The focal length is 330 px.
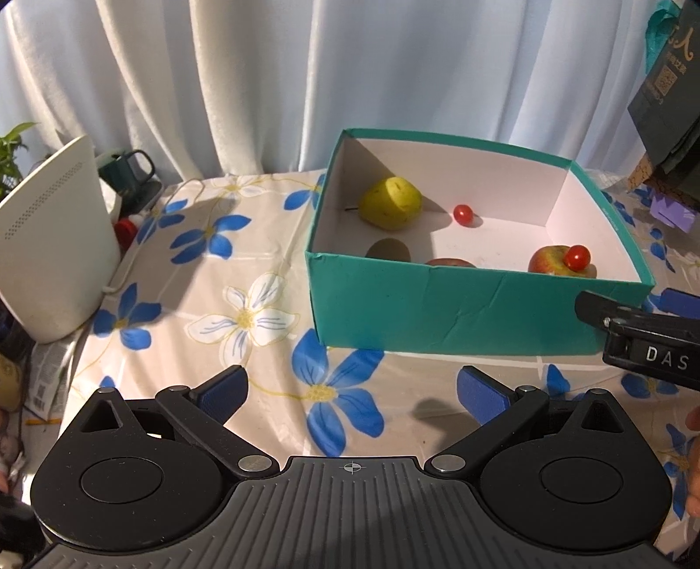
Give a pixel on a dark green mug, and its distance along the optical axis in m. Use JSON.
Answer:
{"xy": [130, 174], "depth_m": 0.418}

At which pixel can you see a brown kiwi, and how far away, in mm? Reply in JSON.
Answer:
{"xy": [388, 250], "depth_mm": 311}

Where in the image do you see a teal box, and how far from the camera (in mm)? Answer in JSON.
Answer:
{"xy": [438, 306], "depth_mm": 219}

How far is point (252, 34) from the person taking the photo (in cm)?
30.7

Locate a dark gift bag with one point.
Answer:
(670, 96)

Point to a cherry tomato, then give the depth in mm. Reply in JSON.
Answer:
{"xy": [462, 213], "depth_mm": 372}

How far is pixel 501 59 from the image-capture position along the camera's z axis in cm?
35.8

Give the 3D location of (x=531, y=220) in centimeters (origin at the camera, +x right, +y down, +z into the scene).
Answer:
(24.5, -8.7, 38.9)

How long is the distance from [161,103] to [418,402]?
49.0 cm

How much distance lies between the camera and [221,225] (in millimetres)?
392

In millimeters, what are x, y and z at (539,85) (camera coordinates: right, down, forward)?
(299, -316, 383)

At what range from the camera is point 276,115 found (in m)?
0.410

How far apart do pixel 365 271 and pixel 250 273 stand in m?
0.175

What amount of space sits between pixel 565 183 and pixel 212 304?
43.3cm

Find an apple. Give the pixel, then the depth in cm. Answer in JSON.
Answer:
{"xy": [547, 262], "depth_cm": 27.3}

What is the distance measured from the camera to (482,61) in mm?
366

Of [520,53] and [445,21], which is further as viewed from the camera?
[520,53]

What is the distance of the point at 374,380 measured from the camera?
258 millimetres

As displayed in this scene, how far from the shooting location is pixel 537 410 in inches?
3.04

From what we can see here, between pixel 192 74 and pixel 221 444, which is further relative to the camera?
pixel 192 74

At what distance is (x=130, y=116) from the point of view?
0.395 meters

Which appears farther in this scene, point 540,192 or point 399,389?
point 540,192

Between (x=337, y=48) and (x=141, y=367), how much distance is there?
1.380ft
